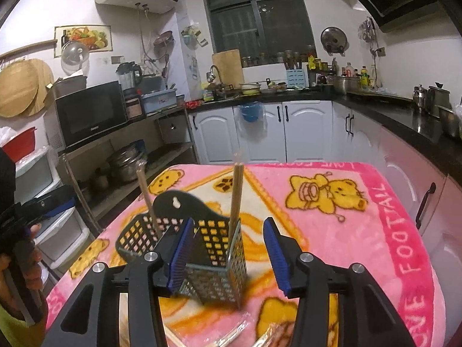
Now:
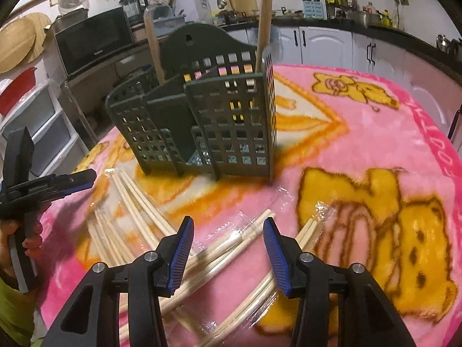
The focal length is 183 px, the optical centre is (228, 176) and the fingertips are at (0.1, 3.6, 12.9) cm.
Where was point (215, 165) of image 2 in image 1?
[200, 297]
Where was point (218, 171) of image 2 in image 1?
[203, 300]
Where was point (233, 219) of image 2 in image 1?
[214, 333]
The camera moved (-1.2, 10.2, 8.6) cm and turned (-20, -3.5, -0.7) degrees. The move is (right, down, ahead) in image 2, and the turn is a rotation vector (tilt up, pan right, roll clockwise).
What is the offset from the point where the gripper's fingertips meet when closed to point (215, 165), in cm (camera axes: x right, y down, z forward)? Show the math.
Match in image 1: (200, 297)
Lens distortion: too large to triangulate
Depth ≈ 18.8 cm
Right of the camera = (x − centre x) × depth ÷ focal length = (215 − 228) × 18.8 ÷ 183 = -1.3 cm
Down from the camera = (y − centre y) × depth ÷ focal length = (165 − 176) × 18.8 ÷ 183 = -1.1 cm
Offset = (right, down, depth) − fingertips = (-1.3, -1.1, 18.8) − (0.1, 3.6, 12.9) = (-1.4, -4.7, 5.9) cm
Would the fingertips close on that exact spot? no
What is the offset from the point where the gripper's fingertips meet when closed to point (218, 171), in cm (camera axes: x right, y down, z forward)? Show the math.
Match in image 1: (203, 300)
Lens distortion: too large to triangulate
Depth ≈ 19.6 cm
Right of the camera = (x − centre x) × depth ÷ focal length = (218 − 228) × 19.6 ÷ 183 = -1.1 cm
Down from the camera = (y − centre y) × depth ÷ focal length = (171 − 176) × 19.6 ÷ 183 = -0.5 cm
Offset = (right, down, depth) − fingertips = (-1.1, -0.5, 19.6) − (0.1, 3.6, 12.9) = (-1.2, -4.1, 6.7) cm
Would the fingertips close on that exact spot? no
